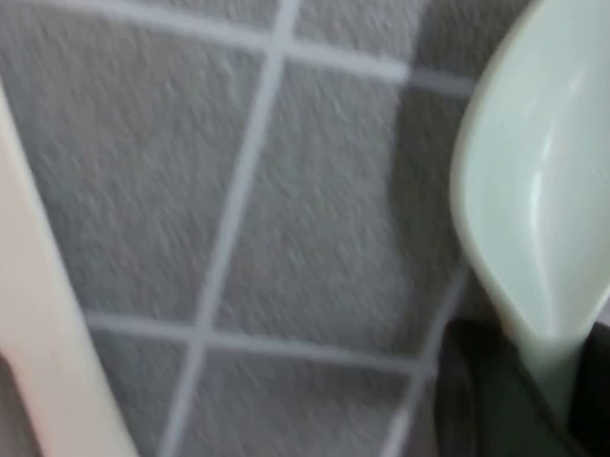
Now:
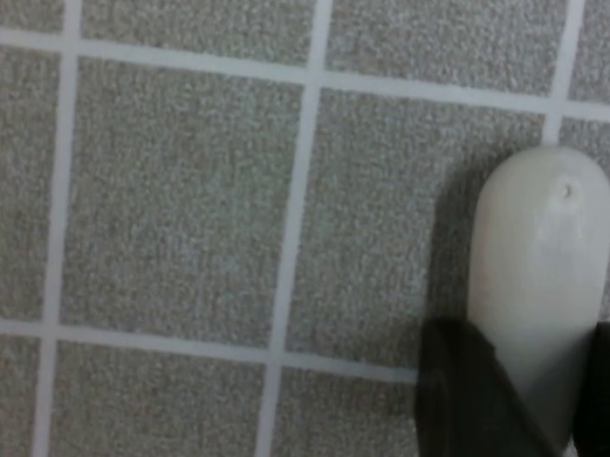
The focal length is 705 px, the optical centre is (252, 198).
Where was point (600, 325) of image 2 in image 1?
on the gripper
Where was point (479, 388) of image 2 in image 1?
on the gripper
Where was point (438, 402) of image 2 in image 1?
on the gripper
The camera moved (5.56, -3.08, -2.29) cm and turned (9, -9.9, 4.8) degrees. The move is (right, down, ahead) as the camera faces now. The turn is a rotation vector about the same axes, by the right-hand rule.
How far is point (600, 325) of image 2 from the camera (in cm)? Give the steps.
In image 1: it moves with the camera, so can't triangulate
Estimated depth: about 11.0 cm
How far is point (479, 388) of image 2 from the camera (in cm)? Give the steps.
In image 1: it moves with the camera, so can't triangulate
Estimated depth: about 8.9 cm
